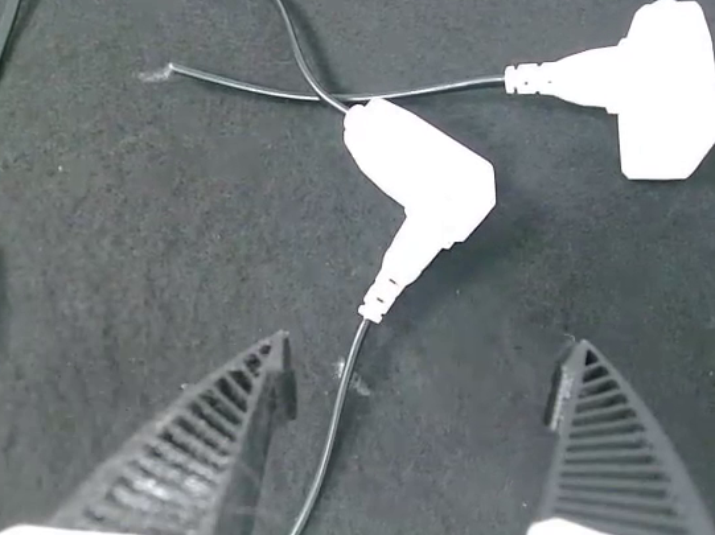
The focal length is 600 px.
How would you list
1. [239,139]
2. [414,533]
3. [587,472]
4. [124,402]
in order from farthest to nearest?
[239,139]
[124,402]
[414,533]
[587,472]

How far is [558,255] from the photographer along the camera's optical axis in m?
0.20

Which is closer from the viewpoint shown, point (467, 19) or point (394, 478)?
point (394, 478)

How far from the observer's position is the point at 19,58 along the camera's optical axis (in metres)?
0.27

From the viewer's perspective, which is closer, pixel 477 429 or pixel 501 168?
pixel 477 429

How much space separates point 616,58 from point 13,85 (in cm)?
24.4

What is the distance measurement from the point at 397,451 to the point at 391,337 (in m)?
0.04

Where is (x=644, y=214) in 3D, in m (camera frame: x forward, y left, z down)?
(0.200, -0.093, -0.017)

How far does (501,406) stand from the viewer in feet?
0.63

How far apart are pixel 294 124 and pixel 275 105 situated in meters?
0.01

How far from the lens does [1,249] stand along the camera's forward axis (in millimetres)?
239

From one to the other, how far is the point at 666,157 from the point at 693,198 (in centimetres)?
2.2

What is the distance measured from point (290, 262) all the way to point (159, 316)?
53mm

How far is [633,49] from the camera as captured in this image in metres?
0.19

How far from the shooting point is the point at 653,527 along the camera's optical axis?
0.256ft

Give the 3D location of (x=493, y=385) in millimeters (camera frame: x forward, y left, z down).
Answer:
(193, -43, 38)

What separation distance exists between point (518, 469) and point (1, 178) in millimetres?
231

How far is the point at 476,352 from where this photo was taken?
0.645 ft

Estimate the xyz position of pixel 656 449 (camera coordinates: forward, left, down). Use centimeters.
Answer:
(8.8, -4.3, 2.6)

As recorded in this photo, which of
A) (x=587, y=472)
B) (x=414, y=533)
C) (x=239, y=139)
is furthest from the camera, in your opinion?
(x=239, y=139)

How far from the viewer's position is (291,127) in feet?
0.76

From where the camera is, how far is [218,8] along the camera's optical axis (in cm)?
25.4
